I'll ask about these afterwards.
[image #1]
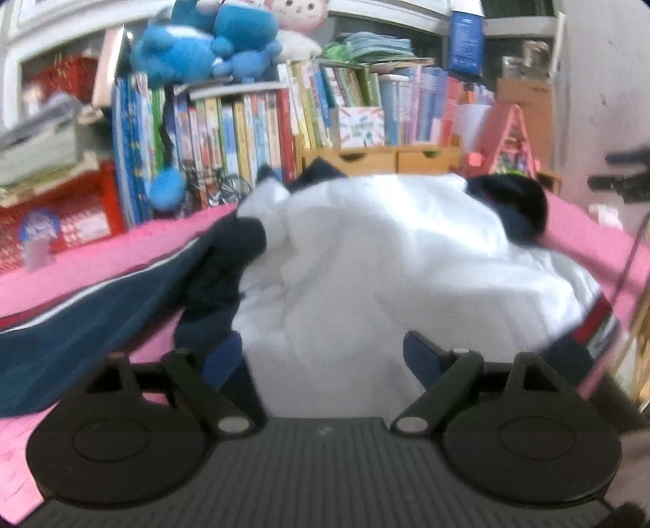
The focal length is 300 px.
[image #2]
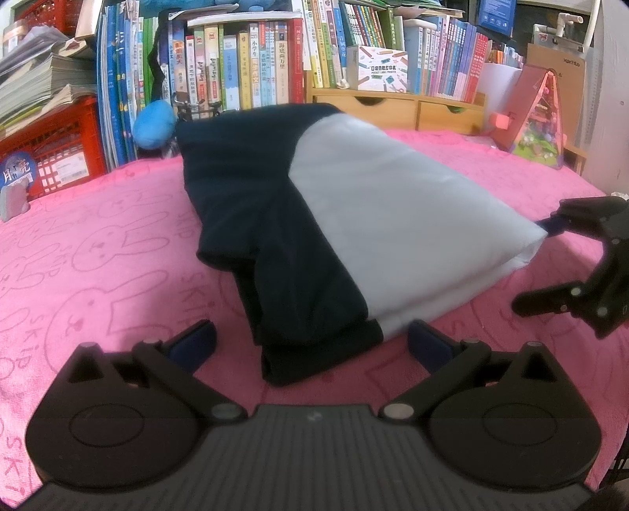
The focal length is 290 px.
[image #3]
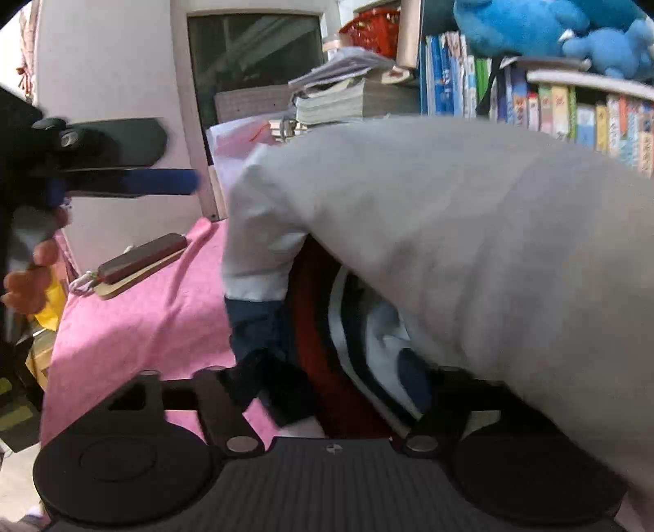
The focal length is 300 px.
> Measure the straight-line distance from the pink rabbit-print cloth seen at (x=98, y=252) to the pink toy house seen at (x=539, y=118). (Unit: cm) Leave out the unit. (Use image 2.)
79.8
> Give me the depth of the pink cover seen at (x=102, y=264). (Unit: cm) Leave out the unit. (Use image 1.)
36.3
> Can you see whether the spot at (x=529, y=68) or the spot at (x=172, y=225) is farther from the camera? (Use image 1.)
spot at (x=529, y=68)
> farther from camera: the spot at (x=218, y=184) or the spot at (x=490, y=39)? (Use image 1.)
spot at (x=490, y=39)
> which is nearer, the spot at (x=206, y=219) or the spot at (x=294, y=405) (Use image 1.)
spot at (x=294, y=405)
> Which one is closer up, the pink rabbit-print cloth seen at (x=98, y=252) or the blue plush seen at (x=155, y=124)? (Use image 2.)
pink rabbit-print cloth
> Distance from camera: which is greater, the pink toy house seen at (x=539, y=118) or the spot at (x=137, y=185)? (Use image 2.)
pink toy house seen at (x=539, y=118)
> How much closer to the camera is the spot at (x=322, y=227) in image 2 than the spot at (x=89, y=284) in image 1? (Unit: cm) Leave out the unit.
15.6
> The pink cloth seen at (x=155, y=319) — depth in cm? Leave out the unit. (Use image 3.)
25.6
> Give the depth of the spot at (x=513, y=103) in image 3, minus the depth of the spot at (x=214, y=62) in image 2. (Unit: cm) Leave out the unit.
-10.0
